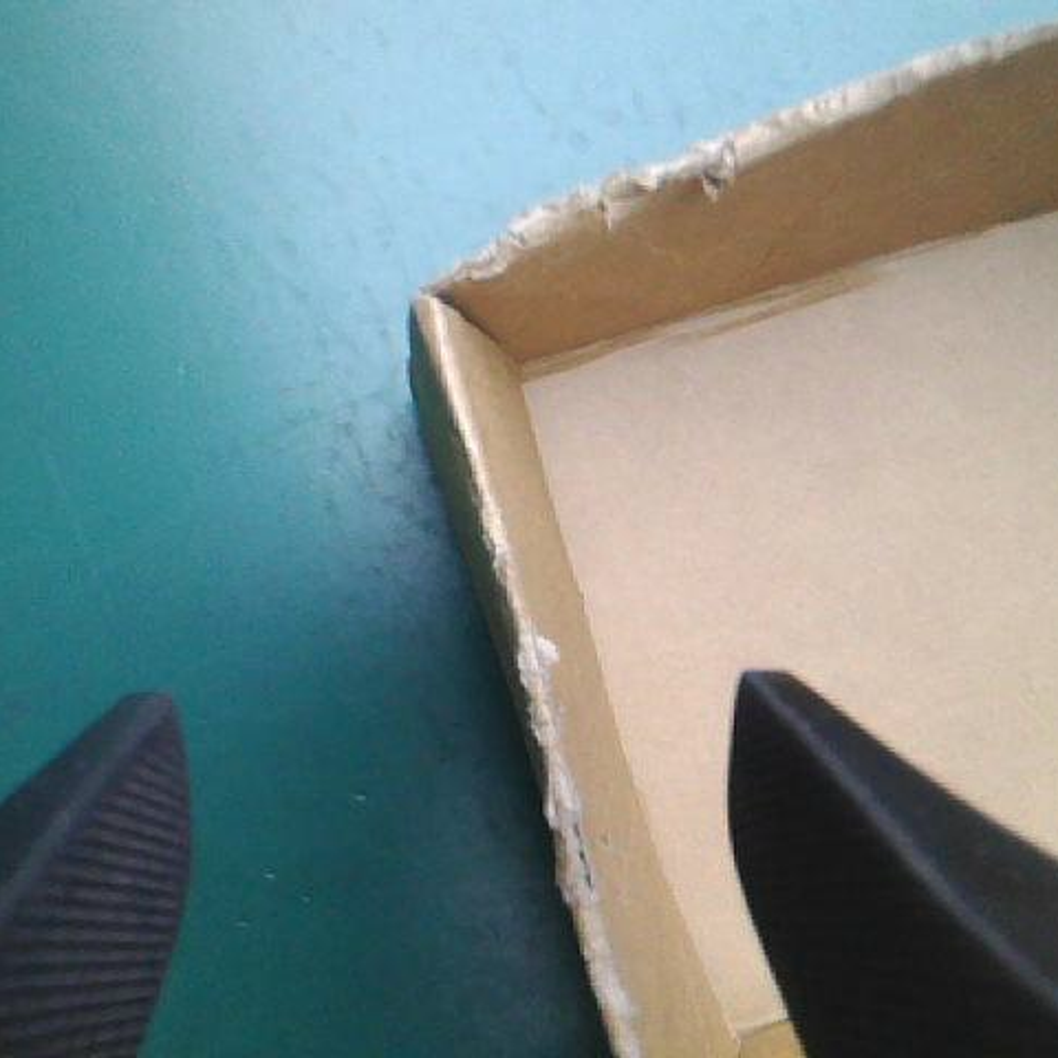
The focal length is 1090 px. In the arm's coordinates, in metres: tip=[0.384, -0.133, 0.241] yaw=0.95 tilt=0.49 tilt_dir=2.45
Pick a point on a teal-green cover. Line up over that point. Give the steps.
Teal-green cover: pixel (80, 331)
Going straight down, the gripper lands at: (433, 675)
Gap right in the picture ≈ -0.088 m
Gap up in the picture ≈ 0.090 m
Picture right, in the arm's axes = (cos(yaw), sin(yaw)) = (cos(0.95), sin(0.95)) = (0.582, 0.813)
Picture up, in the arm's axes = (-sin(yaw), cos(yaw)) = (-0.813, 0.582)
Move = gap right × picture right + gap up × picture up = -0.088 × (0.582, 0.813) + 0.090 × (-0.813, 0.582) = (-0.124, -0.019) m
Target = tip + move = (0.384, -0.133) + (-0.124, -0.019) = (0.260, -0.152) m
Length of the move = √((-0.124)² + (-0.019)²) = 0.125 m
Lined up before moving (within 0.02 m)? 0.125 ≥ 0.02, so no
